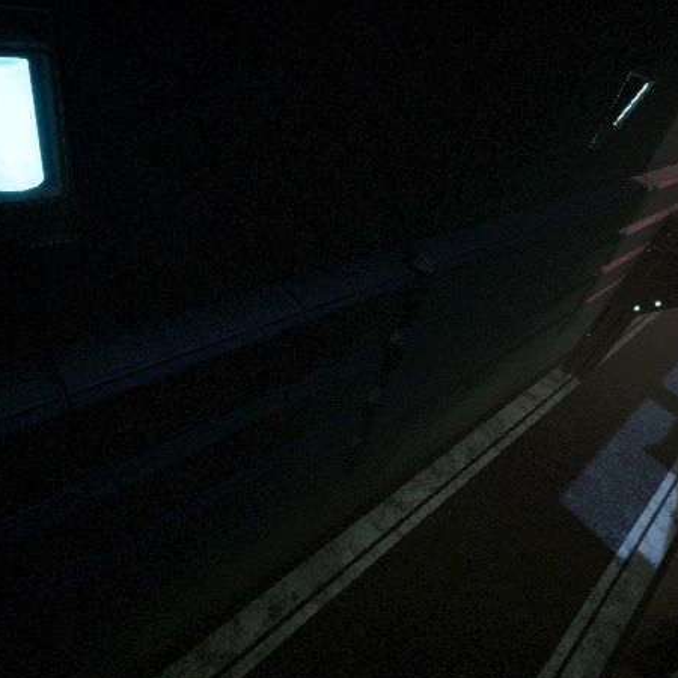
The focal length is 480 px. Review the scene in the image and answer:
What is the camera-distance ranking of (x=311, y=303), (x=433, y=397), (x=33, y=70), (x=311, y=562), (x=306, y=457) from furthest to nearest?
(x=311, y=562)
(x=433, y=397)
(x=306, y=457)
(x=311, y=303)
(x=33, y=70)

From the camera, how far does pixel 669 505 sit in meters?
10.3

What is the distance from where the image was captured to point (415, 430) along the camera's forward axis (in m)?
7.24

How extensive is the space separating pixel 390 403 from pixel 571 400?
8414 millimetres

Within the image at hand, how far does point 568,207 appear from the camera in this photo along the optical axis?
5.92m

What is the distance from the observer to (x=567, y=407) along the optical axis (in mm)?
11906

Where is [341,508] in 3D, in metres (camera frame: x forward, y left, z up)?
(8.15, -0.07, -2.78)

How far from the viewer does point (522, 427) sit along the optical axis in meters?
11.1

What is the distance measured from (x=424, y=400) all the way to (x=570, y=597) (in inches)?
201

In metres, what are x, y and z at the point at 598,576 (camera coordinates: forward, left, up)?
(8.84, -4.85, -4.40)

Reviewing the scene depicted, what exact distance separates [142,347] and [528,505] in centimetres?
900

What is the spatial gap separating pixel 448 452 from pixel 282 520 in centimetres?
523

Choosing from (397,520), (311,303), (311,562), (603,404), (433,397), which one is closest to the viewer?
(311,303)

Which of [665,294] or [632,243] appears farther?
[665,294]

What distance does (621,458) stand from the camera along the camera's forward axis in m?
11.0

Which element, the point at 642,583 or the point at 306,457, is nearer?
the point at 306,457

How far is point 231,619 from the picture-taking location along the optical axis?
737cm

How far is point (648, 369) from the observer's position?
13758mm

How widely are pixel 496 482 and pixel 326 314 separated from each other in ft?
25.6

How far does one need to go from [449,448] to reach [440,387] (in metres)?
4.06

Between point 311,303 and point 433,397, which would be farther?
point 433,397

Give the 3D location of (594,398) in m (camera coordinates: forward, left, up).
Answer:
(12.36, -6.79, -1.57)

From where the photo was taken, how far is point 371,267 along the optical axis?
398 cm
